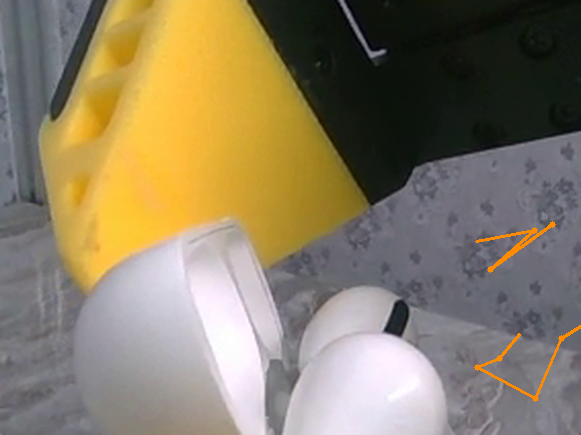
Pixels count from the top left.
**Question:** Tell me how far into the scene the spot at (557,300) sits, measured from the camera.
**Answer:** 28.3 inches

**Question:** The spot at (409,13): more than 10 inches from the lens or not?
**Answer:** no

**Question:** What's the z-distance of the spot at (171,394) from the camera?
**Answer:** 2.5 inches

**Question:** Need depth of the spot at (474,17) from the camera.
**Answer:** 5.7 inches

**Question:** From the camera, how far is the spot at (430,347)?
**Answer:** 25.4 inches

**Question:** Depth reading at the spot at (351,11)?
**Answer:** 6.1 inches

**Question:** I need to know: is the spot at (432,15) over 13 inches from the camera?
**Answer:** no

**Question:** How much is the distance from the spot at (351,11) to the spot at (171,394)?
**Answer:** 4.3 inches

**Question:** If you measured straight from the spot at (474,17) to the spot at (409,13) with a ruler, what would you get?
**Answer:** 0.5 inches

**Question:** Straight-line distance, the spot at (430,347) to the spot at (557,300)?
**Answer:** 6.1 inches

